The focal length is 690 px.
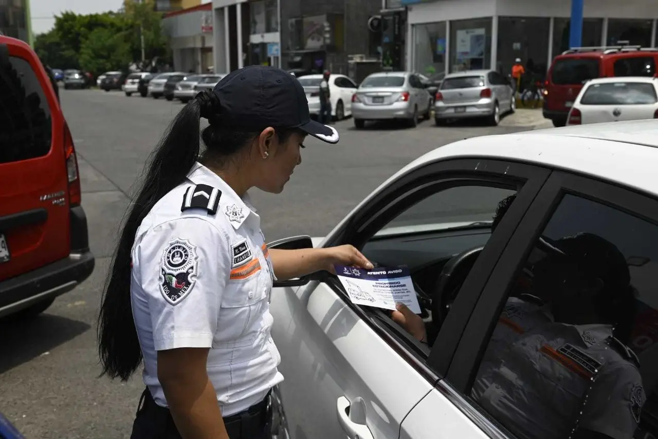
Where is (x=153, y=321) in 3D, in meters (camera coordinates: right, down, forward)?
(-0.40, 0.23, 1.56)

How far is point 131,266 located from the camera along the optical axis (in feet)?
5.84

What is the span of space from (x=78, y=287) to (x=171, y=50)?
6042 centimetres

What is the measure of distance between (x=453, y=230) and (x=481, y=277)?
1.51 metres

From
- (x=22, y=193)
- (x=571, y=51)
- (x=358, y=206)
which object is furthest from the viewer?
(x=571, y=51)

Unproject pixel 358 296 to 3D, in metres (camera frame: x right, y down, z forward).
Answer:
(0.09, 0.24, 2.18)

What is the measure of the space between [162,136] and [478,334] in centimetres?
102

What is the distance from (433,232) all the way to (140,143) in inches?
568

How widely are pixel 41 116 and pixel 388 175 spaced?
7391mm

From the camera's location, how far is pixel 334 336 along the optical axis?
2.17 metres

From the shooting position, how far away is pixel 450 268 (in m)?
2.48

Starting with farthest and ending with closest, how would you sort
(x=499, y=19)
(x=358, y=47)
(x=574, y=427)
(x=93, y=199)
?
1. (x=358, y=47)
2. (x=499, y=19)
3. (x=93, y=199)
4. (x=574, y=427)

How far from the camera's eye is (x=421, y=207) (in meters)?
4.91

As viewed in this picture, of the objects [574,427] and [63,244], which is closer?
[574,427]

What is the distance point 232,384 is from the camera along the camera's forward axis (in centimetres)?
177

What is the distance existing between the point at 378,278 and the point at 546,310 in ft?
2.35

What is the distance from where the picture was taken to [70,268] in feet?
14.4

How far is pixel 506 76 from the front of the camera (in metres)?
25.1

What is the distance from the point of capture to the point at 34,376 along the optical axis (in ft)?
13.5

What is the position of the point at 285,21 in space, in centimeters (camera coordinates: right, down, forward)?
(-267, -1213, 4209)

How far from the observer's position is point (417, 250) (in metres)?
2.97

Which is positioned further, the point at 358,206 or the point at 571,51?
the point at 571,51

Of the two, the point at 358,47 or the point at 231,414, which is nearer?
the point at 231,414
